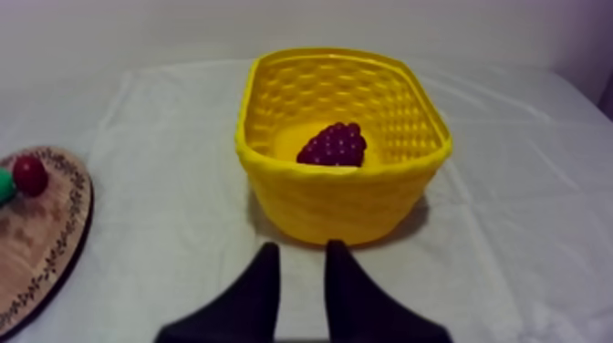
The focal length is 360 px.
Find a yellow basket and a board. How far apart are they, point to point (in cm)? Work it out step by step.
Yellow basket: at (316, 87), depth ≈ 42.8 cm
Board: at (46, 221), depth ≈ 31.9 cm
Offset in the image plane ≈ 35.1 cm
Depth offset = 42.8 - 31.9 = 10.9 cm
Distance = sqrt(offset in the image plane^2 + depth offset^2) = sqrt(35.1^2 + 10.9^2) = 36.8 cm
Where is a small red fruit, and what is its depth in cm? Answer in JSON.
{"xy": [30, 178], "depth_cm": 33.0}
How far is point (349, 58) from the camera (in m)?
0.406
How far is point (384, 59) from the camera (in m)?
0.397
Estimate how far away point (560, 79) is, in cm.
65.8
